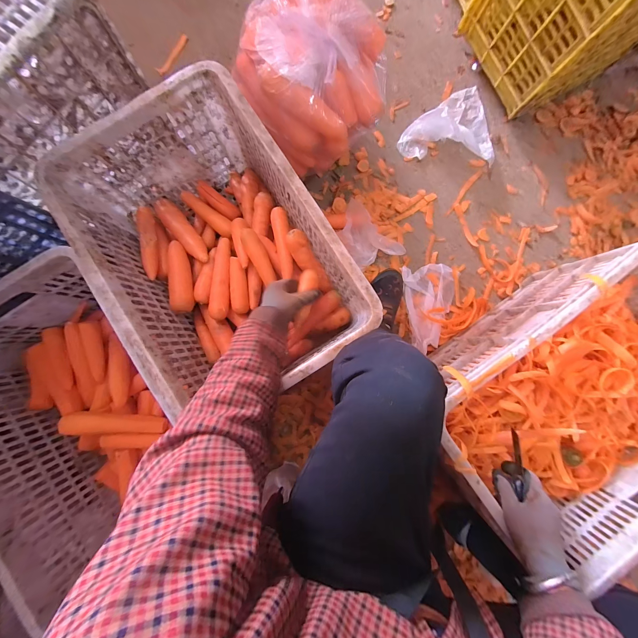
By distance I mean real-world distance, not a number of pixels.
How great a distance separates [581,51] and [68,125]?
0.949 m

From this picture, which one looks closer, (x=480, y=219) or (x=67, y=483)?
(x=67, y=483)

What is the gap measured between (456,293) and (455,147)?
0.385m

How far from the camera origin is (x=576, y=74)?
635 mm

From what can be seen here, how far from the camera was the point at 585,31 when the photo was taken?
0.507 m

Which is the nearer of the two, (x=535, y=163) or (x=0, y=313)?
(x=0, y=313)

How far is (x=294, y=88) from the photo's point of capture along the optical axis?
1.442ft

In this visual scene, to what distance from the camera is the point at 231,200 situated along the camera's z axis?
694mm

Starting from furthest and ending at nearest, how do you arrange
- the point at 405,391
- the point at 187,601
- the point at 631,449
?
the point at 631,449, the point at 405,391, the point at 187,601

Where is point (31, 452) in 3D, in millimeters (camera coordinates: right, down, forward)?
(-533, 247, 509)

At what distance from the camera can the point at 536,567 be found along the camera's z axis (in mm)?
353

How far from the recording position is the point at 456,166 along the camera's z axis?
72.1cm

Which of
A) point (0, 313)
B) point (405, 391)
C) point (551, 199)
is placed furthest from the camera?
point (551, 199)

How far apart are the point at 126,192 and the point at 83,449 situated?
0.556 m

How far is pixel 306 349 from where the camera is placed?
60.9cm

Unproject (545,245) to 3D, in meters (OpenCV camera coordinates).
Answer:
(0.581, -0.190, 0.706)

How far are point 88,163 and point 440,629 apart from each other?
81.5 centimetres

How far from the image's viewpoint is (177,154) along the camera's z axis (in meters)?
0.546

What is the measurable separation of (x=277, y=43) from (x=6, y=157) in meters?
0.459

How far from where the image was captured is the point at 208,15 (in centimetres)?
75.7

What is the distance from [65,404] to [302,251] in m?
0.571

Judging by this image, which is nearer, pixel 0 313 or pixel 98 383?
pixel 0 313

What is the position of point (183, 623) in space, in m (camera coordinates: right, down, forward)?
(-0.075, 0.168, 0.151)
